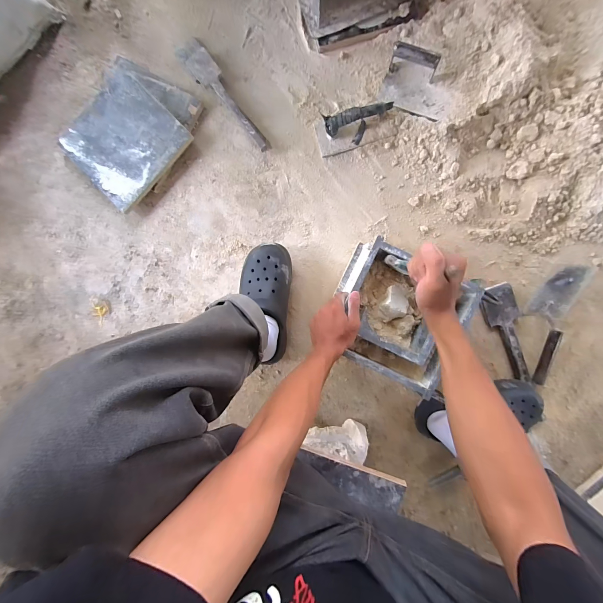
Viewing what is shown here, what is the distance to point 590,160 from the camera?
599 mm

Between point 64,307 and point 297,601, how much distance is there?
81.9 cm

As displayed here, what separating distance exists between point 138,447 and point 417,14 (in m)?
0.950

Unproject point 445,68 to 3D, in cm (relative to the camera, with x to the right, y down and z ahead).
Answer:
(32.4, -52.4, 61.7)

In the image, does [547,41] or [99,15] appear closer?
[547,41]

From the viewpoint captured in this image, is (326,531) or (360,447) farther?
(360,447)

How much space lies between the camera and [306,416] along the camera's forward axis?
0.313 metres

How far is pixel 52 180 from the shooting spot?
0.704 m

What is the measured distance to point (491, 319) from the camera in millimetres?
642

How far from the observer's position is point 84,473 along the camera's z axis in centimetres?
15.8

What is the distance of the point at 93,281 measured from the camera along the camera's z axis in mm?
707

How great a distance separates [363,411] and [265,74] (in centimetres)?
86.3

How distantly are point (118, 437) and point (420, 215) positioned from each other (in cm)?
68.6

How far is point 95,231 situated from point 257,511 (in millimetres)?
772

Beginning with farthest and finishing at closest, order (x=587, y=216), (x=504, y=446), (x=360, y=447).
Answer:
(x=587, y=216)
(x=360, y=447)
(x=504, y=446)

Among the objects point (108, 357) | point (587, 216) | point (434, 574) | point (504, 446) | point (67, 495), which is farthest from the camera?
point (587, 216)

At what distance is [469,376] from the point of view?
0.351m

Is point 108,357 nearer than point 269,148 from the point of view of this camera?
Yes

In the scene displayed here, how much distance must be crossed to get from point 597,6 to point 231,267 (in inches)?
38.60

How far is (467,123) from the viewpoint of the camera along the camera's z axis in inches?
23.95

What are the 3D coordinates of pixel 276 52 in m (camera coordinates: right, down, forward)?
(-0.061, -0.608, 0.670)

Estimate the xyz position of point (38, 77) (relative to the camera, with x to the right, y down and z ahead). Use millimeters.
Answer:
(-673, -574, 705)

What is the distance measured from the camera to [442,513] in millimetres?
704
